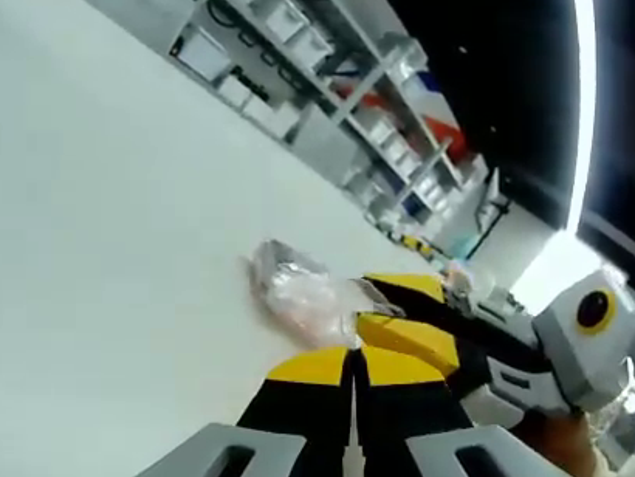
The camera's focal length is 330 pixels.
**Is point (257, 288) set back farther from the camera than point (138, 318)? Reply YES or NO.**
YES.

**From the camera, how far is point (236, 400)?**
16 cm.

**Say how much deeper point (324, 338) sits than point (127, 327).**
9 cm.

